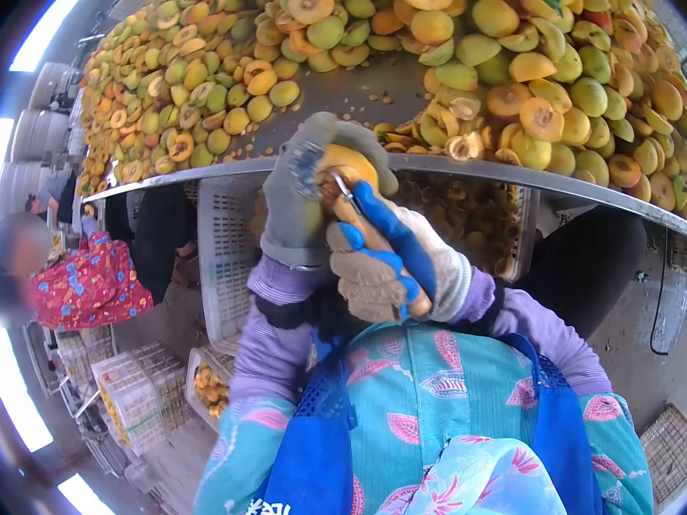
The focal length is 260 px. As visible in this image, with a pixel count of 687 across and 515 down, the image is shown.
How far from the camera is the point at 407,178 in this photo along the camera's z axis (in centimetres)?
51.1

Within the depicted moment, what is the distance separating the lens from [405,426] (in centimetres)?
17.1

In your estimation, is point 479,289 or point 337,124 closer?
point 337,124

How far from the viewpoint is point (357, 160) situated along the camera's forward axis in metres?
0.200

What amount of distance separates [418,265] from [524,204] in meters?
0.388

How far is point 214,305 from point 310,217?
642 mm

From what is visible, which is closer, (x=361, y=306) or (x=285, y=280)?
(x=361, y=306)

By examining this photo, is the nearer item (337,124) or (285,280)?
(337,124)

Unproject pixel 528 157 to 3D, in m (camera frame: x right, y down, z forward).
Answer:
(0.219, -0.123, 0.243)

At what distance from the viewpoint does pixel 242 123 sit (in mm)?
441

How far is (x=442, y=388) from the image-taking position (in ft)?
0.624

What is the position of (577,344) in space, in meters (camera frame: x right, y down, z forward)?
(0.254, 0.094, 0.190)

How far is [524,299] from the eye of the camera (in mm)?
225

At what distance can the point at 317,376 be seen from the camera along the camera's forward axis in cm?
23.1

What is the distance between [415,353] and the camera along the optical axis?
8.67 inches

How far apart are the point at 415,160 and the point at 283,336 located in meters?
0.258

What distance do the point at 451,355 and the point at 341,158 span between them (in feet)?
0.626

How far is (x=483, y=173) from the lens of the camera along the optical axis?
0.275 metres

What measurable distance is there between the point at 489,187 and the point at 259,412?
54.5cm

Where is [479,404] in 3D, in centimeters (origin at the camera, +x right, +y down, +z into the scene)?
(10.7, 11.8, 16.6)

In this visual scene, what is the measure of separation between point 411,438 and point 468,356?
8.5 cm
